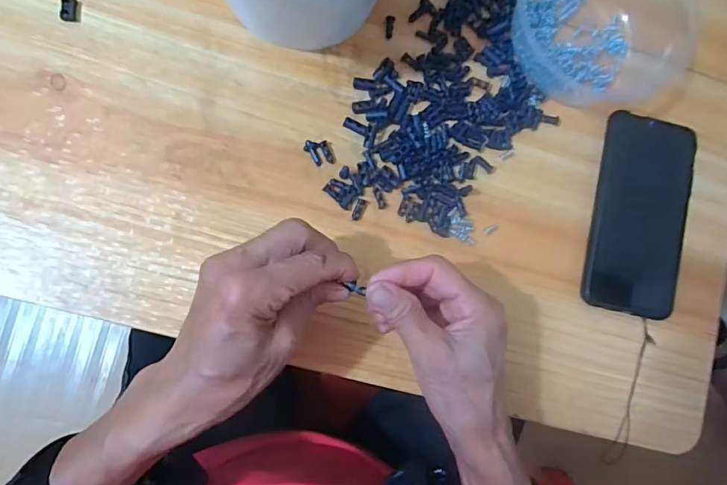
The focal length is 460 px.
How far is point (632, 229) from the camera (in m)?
0.382
